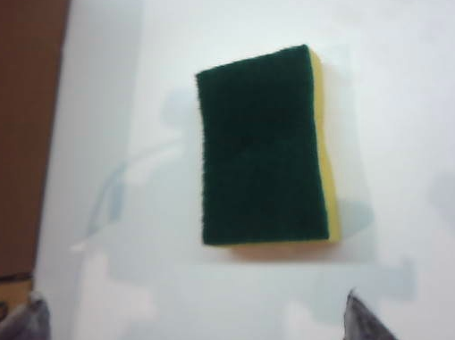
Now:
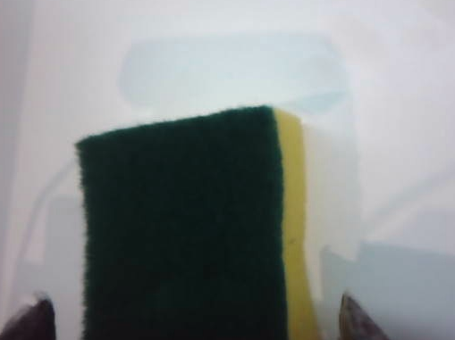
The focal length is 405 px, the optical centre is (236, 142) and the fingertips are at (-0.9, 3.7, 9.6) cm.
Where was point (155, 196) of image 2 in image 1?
[243, 99]
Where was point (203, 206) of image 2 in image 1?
[270, 101]
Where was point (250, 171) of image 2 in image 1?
[296, 79]
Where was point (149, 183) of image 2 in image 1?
[239, 92]
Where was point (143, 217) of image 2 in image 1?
[236, 111]
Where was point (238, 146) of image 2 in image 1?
[289, 67]
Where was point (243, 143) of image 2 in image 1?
[292, 64]
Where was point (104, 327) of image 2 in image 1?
[216, 179]
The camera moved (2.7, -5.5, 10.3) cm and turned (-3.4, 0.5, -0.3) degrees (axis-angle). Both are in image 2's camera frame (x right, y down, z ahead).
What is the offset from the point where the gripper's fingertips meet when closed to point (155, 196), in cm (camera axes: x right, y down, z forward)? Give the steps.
Same point in image 1: (243, 99)
Lens distortion: small
Corrected for the turn = (243, 99) rotated by (3.4, -0.5, 0.3) degrees = (240, 75)
Disparity in y = 75 − 196 = -121 px
Pixels from centre = 75 − 142 = -67 px
Depth = (focal length × move down − pixels from centre × move ahead) ÷ disparity = (405 × (-5.5) − (-67) × 10.3) ÷ (-121) = (-2227.5 − (-690.1)) ÷ (-121) = -1537.4 ÷ (-121) = 12.7 cm
Right of the camera = (x − centre x) × depth ÷ focal length = (155 − 236) × 12.7 ÷ 405 = -2.5 cm
Down from the camera = (y − centre y) × depth ÷ focal length = (196 − 142) × 12.7 ÷ 405 = 1.7 cm
From the fingertips = (right, down, depth) − fingertips = (-2.5, 1.7, 12.7) − (-0.9, 3.7, 9.6) = (-1.6, -2.0, 3.1) cm
Between the fingers? no
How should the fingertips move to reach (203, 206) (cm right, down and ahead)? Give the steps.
Same point in image 1: (270, 101)
Lens distortion: small
Corrected for the turn = (270, 101) rotated by (3.4, -0.5, 0.3) degrees = (267, 77)
Disparity in y = 77 − 206 = -129 px
Pixels from centre = 77 − 142 = -65 px
Depth = (focal length × move down − pixels from centre × move ahead) ÷ disparity = (405 × (-5.5) − (-65) × 10.3) ÷ (-129) = (-2227.5 − (-669.5)) ÷ (-129) = -1558 ÷ (-129) = 12.1 cm
Right of the camera = (x − centre x) × depth ÷ focal length = (203 − 236) × 12.1 ÷ 405 = -1.0 cm
Down from the camera = (y − centre y) × depth ÷ focal length = (206 − 142) × 12.1 ÷ 405 = 1.9 cm
From the fingertips = (right, down, depth) − fingertips = (-1.0, 1.9, 12.1) − (-0.9, 3.7, 9.6) = (-0.1, -1.8, 2.5) cm
Between the fingers? no
